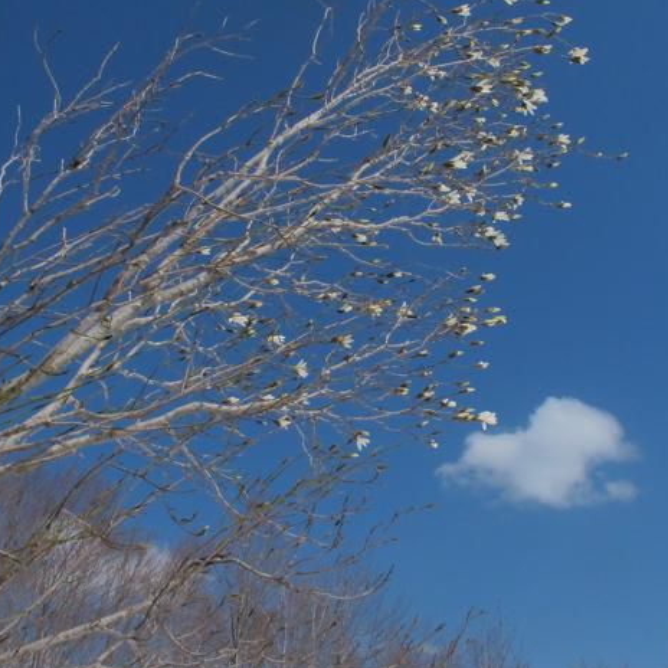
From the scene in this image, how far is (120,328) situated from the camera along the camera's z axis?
3010 mm

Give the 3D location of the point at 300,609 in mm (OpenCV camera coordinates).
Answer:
(-414, 3395, 11280)

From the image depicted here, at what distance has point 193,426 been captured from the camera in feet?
9.69

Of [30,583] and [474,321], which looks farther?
[30,583]

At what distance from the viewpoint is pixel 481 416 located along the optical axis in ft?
10.8

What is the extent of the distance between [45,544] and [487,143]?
2.26 meters

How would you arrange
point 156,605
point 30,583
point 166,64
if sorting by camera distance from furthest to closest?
1. point 30,583
2. point 166,64
3. point 156,605

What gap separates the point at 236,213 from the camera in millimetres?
2983

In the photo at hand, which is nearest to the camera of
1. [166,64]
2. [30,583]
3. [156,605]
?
[156,605]

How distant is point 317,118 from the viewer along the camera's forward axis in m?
3.59

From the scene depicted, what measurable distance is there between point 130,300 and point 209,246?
360 millimetres

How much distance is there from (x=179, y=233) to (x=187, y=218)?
0.39 ft

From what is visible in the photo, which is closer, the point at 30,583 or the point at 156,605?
the point at 156,605

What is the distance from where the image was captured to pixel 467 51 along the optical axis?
151 inches

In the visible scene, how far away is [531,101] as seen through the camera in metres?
3.76

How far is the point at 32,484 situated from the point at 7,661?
367 inches

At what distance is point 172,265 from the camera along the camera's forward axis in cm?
300

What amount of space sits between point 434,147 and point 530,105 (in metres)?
0.48

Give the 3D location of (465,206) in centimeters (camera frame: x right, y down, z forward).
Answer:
(54, -52, 368)

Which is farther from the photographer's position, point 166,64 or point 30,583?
point 30,583

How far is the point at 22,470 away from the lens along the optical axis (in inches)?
103

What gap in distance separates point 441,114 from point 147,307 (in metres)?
1.46

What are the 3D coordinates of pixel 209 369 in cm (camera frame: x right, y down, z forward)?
(-42, 12, 308)
